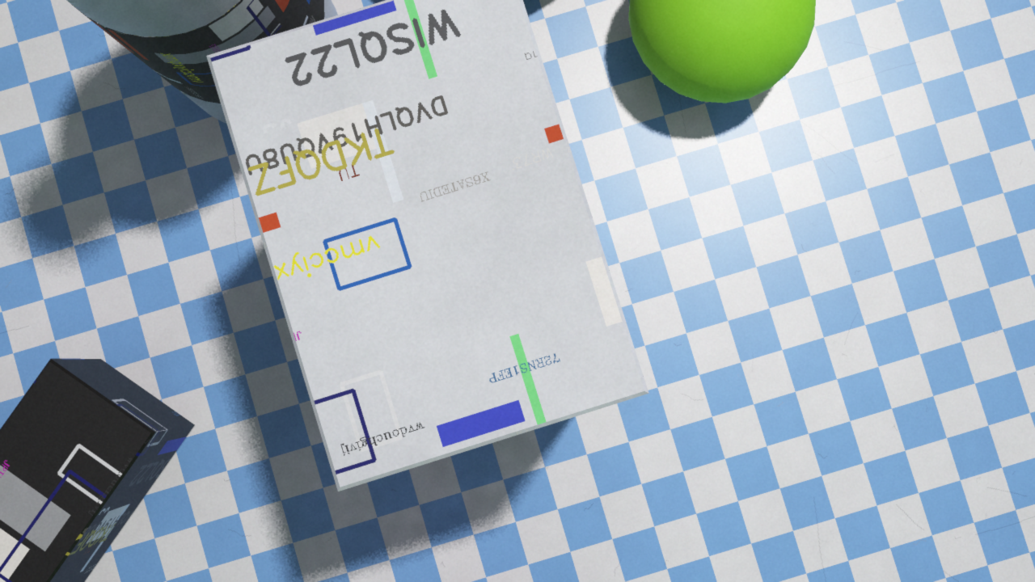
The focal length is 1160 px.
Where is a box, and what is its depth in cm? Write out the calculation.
Pixel: (424, 230)
Endpoints: (272, 273), (579, 176)
Apparent size = √((579 - 272)² + (273 - 176)²) = 322 px
Physical size ≈ 6.7 cm
Depth = focal length · physical size / apparent size = 1160 · 6.7 / 322 = 24.1 cm
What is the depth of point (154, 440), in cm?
36.2
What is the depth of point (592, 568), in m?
0.40
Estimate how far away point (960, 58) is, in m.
0.41
